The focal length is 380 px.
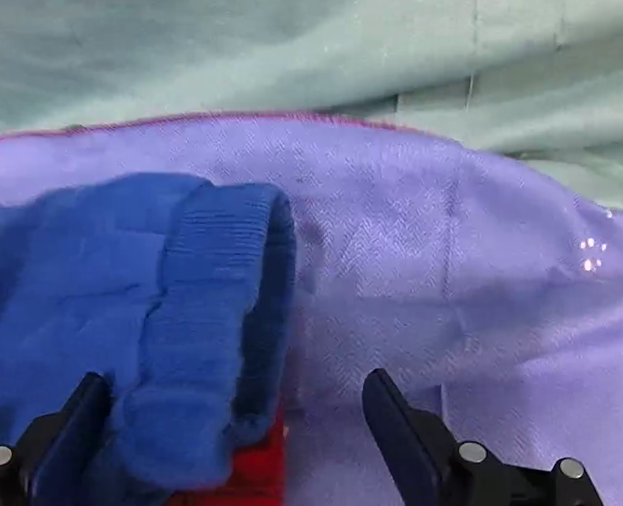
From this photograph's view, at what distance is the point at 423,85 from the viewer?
186 mm

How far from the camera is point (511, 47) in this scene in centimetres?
16.0

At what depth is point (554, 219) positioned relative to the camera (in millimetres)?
157

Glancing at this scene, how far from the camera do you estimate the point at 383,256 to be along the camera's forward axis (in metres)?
0.16

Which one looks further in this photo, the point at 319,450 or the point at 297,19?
the point at 297,19

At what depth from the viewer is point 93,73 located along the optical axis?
0.627 feet

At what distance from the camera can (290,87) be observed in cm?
18.6

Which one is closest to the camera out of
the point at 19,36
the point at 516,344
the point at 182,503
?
the point at 182,503

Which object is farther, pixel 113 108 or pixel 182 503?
pixel 113 108

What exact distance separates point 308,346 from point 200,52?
160mm

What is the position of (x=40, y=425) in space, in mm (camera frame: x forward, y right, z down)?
(67, -63, 41)

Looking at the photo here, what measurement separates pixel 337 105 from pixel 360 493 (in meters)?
0.18

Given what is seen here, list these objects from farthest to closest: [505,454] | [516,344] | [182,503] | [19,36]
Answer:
[19,36]
[516,344]
[505,454]
[182,503]

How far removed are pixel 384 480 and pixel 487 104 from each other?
190 millimetres

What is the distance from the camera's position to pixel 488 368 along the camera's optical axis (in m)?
0.13

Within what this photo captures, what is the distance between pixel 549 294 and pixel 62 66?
0.29 m

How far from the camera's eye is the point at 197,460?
0.262 ft

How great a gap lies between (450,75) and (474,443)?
0.17 metres

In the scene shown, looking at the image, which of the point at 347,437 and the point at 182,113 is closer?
the point at 347,437

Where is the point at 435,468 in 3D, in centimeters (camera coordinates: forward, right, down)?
(7.1, 2.9, 4.5)

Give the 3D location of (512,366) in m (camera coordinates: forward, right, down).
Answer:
(0.132, 0.081, 0.042)

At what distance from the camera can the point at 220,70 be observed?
18.6 centimetres

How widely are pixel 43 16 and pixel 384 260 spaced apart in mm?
235
